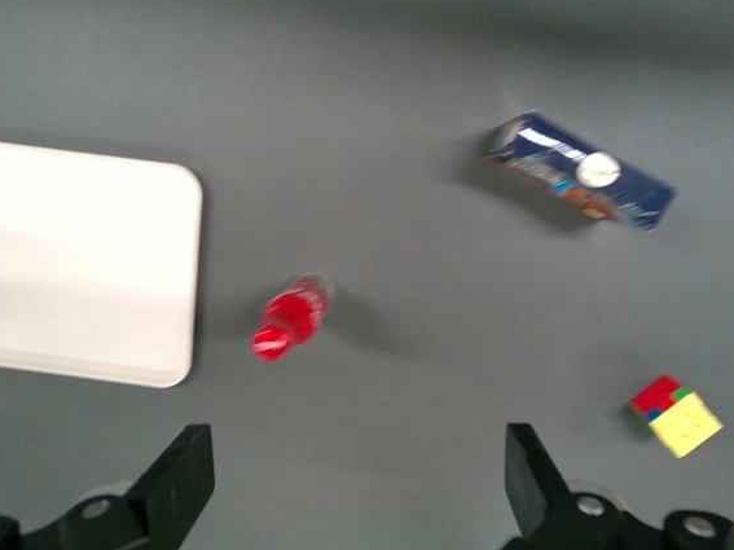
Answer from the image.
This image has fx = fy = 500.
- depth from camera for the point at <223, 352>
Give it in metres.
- 0.615 m
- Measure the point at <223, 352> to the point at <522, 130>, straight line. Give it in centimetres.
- 42.4 cm
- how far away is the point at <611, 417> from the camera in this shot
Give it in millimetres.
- 605 mm
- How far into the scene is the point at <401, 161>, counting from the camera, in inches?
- 22.1 in
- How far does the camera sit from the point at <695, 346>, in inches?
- 23.0 in
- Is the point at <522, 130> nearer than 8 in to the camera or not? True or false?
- False
